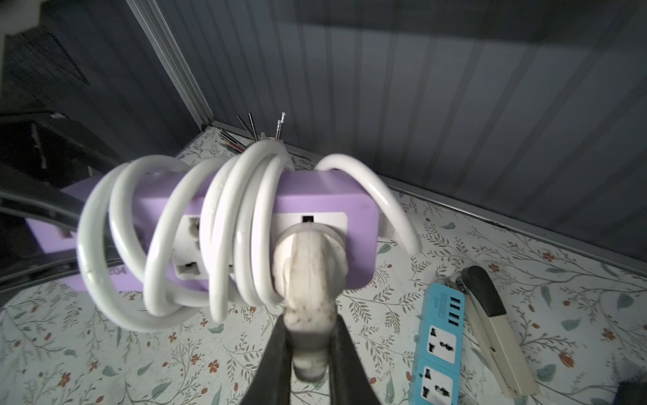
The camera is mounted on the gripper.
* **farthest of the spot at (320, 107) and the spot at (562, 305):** The spot at (320, 107).
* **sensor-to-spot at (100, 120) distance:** 549mm.
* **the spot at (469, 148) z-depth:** 397mm.
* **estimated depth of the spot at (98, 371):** 375mm.
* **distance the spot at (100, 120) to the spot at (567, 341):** 975mm.
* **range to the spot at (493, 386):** 304mm.
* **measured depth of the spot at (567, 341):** 321mm.
